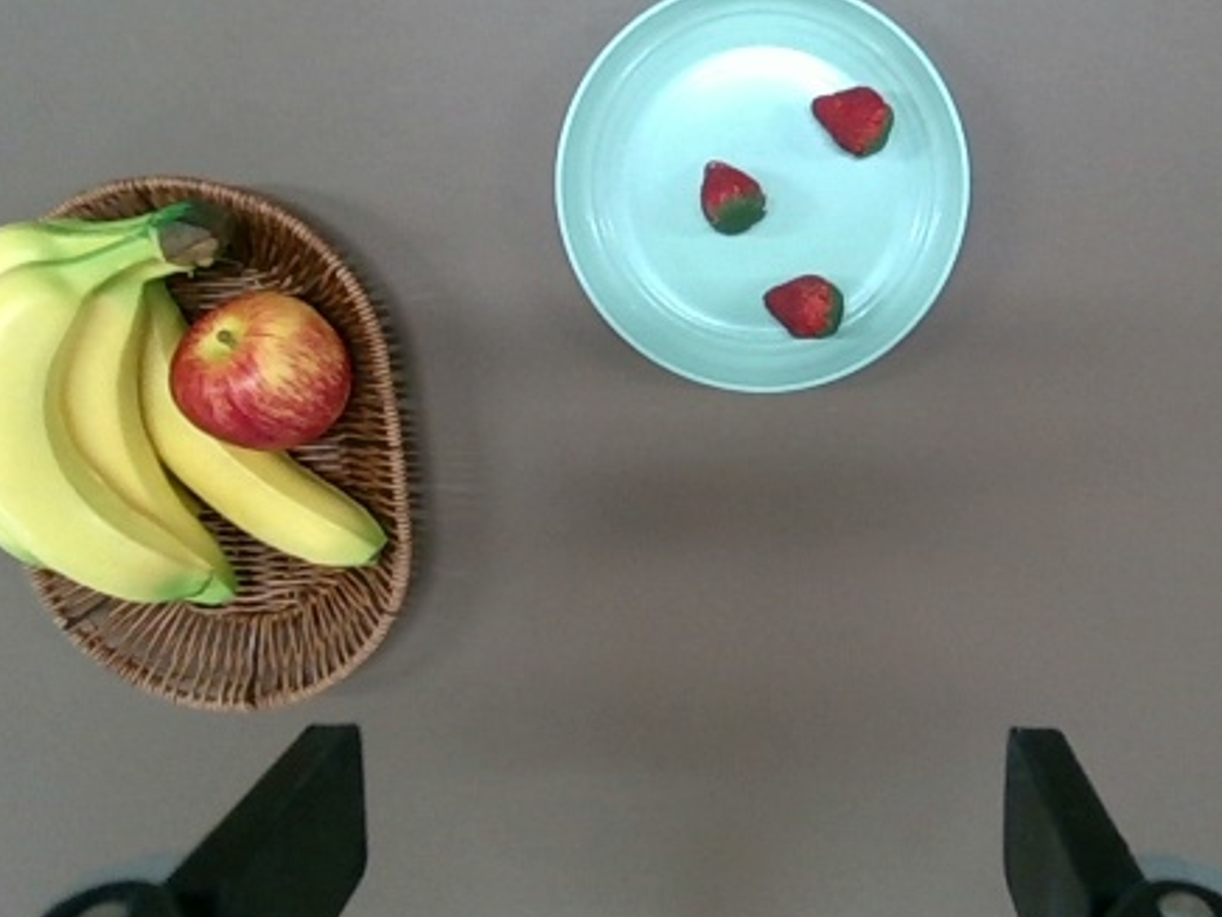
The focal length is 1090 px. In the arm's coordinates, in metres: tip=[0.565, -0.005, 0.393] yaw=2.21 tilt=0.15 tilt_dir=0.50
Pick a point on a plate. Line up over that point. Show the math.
Plate: at (623, 259)
Spot straight below the gripper: (751, 279)
Gap right in the picture ≈ -0.063 m
Gap up in the picture ≈ 0.012 m
Picture right, in the arm's axes = (cos(yaw), sin(yaw)) = (cos(2.21), sin(2.21)) = (-0.597, 0.803)
Picture up, in the arm's axes = (-sin(yaw), cos(yaw)) = (-0.803, -0.597)
Move = gap right · picture right + gap up · picture up = -0.063 · (-0.597, 0.803) + 0.012 · (-0.803, -0.597) = (0.028, -0.058) m
Goal = tip + move = (0.565, -0.005) + (0.028, -0.058) = (0.593, -0.063) m
Distance to move = √(0.028² + (-0.058)²) = 0.064 m
Lined up to begin with (within 0.02 m)? 0.064 ≥ 0.02, so no
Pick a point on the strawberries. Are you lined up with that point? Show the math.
Strawberries: at (853, 124)
Spot straight below the gripper: (751, 279)
Gap right in the picture ≈ 0.049 m
Gap up in the picture ≈ 0.077 m
Picture right, in the arm's axes = (cos(yaw), sin(yaw)) = (cos(2.21), sin(2.21)) = (-0.597, 0.803)
Picture up, in the arm's axes = (-sin(yaw), cos(yaw)) = (-0.803, -0.597)
Move = gap right · picture right + gap up · picture up = 0.049 · (-0.597, 0.803) + 0.077 · (-0.803, -0.597) = (-0.091, -0.007) m
Goal = tip + move = (0.565, -0.005) + (-0.091, -0.007) = (0.474, -0.012) m
Distance to move = √((-0.091)² + (-0.007)²) = 0.091 m
Lined up (within 0.02 m)? 0.091 ≥ 0.02, so no
